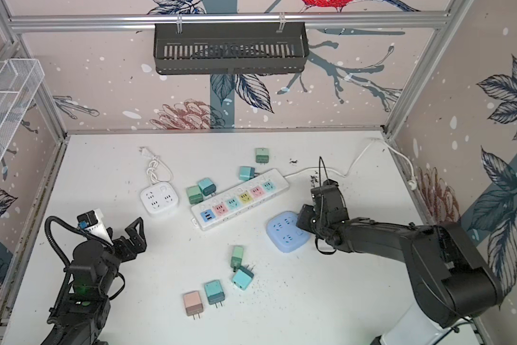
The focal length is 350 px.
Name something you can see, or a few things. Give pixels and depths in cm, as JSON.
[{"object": "black wire basket", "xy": [191, 50], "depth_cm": 107.9}, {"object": "teal plug adapter", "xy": [208, 188], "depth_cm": 105.5}, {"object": "pink plug adapter", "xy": [193, 305], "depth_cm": 83.3}, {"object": "teal plug adapter by strip", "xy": [245, 173], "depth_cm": 109.0}, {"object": "teal plug adapter front", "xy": [216, 295], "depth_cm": 84.2}]
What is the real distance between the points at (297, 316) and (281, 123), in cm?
66.5
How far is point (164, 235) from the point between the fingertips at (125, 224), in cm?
14.9
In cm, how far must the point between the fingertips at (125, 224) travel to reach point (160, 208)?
15.5
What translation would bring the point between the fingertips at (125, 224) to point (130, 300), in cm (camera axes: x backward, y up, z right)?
-0.3, -19.3, 1.1
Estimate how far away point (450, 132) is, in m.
0.941
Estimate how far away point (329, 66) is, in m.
1.093
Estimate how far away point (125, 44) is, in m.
1.023
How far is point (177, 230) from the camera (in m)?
0.987
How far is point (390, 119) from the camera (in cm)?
122.8
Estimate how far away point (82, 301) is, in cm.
66.1
